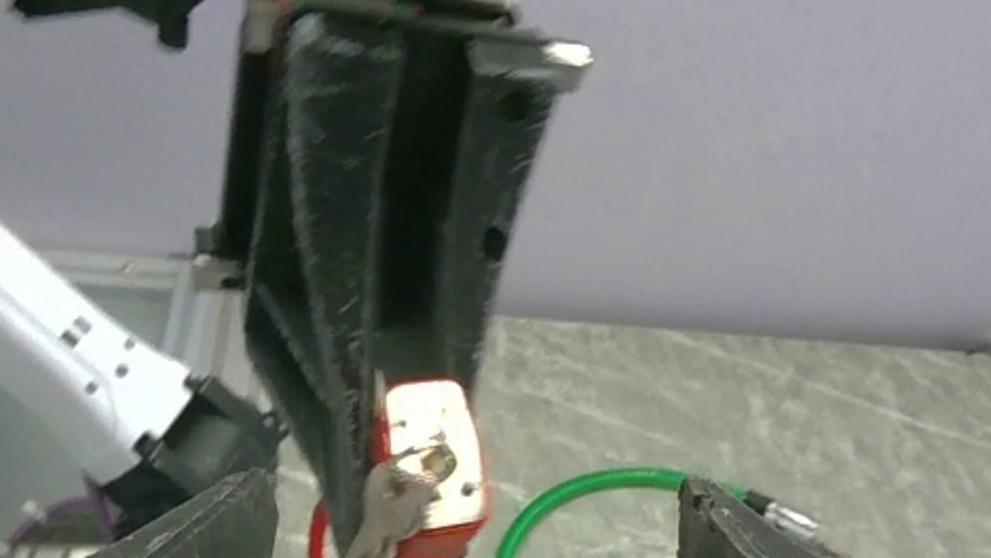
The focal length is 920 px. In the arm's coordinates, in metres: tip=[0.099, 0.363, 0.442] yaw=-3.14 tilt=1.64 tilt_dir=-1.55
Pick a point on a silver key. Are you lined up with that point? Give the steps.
Silver key: at (398, 491)
Where the gripper would land if lowered vertically: below the image
Offset right in the image ≈ -0.011 m
Offset up in the image ≈ 0.021 m
Image right, in the arm's axes = (cos(yaw), sin(yaw)) = (cos(-3.14), sin(-3.14)) = (-1.000, -0.002)
Image up, in the arm's axes = (-sin(yaw), cos(yaw)) = (0.002, -1.000)
Move = offset right × image right + offset up × image up = -0.011 × (-1.000, -0.002) + 0.021 × (0.002, -1.000) = (0.011, -0.021) m
Target = tip + move = (0.099, 0.363) + (0.011, -0.021) = (0.110, 0.342) m
Length of the move = √(0.011² + (-0.021)²) = 0.024 m
Lined up (within 0.02 m)? 0.024 ≥ 0.02, so no
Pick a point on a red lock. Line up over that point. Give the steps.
Red lock: at (429, 440)
Where the gripper would land if lowered vertically: below the image
Offset right in the image ≈ -0.006 m
Offset up in the image ≈ 0.031 m
Image right, in the arm's axes = (cos(yaw), sin(yaw)) = (cos(-3.14), sin(-3.14)) = (-1.000, -0.002)
Image up, in the arm's axes = (-sin(yaw), cos(yaw)) = (0.002, -1.000)
Move = offset right × image right + offset up × image up = -0.006 × (-1.000, -0.002) + 0.031 × (0.002, -1.000) = (0.006, -0.031) m
Target = tip + move = (0.099, 0.363) + (0.006, -0.031) = (0.105, 0.332) m
Length of the move = √(0.006² + (-0.031)²) = 0.032 m
Lined up before moving (within 0.02 m)? 0.032 ≥ 0.02, so no
